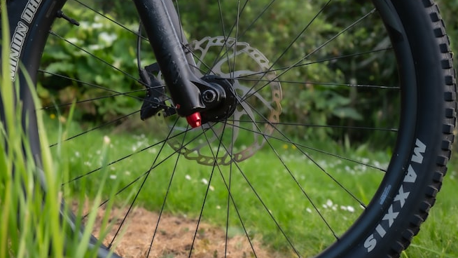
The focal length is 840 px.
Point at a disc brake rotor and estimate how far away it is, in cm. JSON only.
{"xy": [247, 107], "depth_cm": 128.8}
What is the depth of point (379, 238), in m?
1.147
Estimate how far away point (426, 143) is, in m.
1.142
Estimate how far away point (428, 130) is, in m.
1.142
